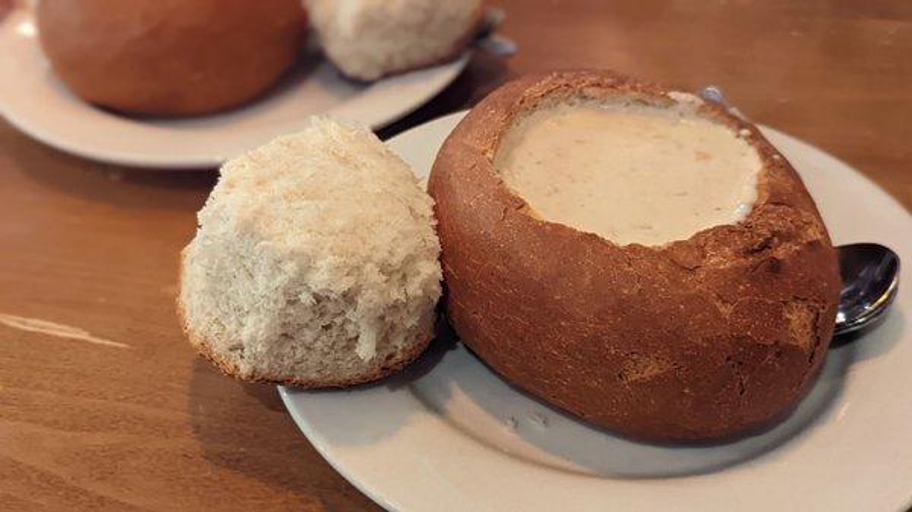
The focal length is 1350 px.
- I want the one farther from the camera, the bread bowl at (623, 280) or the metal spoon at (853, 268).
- It's the metal spoon.
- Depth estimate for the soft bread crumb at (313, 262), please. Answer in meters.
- 0.439 m or so.
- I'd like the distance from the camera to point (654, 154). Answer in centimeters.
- 49.2 cm, roughly.
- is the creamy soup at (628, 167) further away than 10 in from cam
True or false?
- True.
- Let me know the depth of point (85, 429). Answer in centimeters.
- Estimated at 49.6 cm.
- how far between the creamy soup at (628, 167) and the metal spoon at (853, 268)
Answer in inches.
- Around 4.0 in.
